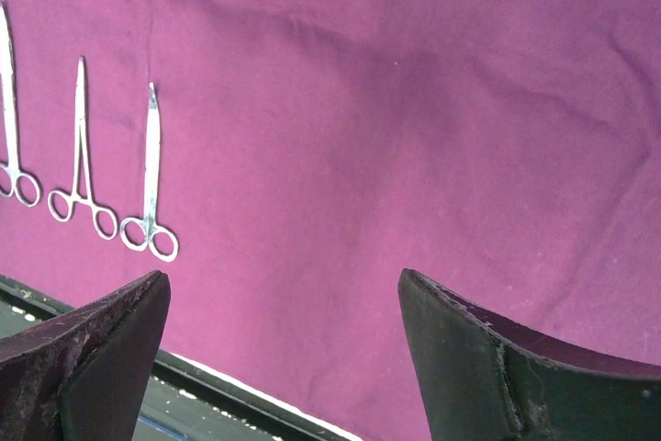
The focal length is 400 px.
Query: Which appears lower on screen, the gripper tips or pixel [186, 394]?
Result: In the photo, pixel [186, 394] appears lower than the gripper tips.
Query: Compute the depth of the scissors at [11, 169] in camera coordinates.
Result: That's 33.7cm.
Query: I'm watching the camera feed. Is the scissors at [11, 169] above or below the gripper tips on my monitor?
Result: The scissors at [11, 169] appears above the gripper tips in the photo.
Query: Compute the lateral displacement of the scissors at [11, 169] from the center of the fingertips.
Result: Maybe 23.8cm left.
